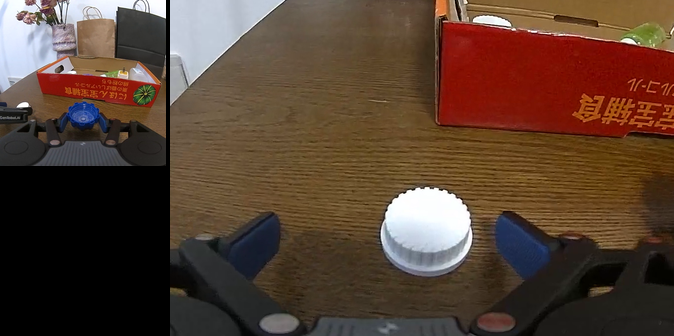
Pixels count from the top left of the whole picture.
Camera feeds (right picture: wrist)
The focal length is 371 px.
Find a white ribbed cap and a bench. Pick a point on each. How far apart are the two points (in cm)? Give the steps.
White ribbed cap: at (426, 232), depth ≈ 14.8 cm
Bench: at (303, 102), depth ≈ 25.8 cm
Gap in the image plane ≈ 9.8 cm
Depth gap = 25.8 - 14.8 = 11.0 cm
Distance = sqrt(gap in the image plane^2 + depth gap^2) = sqrt(9.8^2 + 11.0^2) = 14.7 cm
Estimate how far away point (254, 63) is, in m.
0.312
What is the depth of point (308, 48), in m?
0.332
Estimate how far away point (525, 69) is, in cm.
19.5
